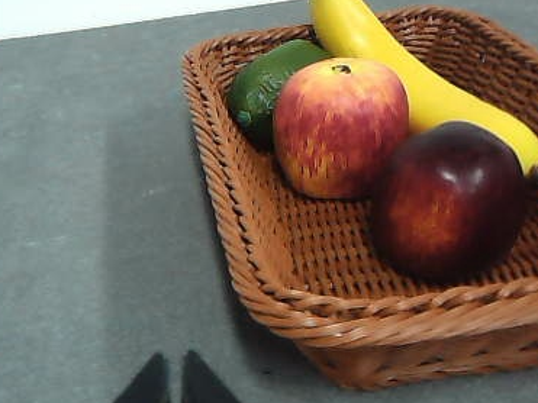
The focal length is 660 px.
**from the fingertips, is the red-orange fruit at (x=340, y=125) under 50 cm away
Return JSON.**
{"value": true}

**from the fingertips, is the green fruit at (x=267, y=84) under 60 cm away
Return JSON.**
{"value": true}

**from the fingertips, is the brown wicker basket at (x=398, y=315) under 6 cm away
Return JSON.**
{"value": false}

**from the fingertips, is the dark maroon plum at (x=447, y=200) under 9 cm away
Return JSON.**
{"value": false}

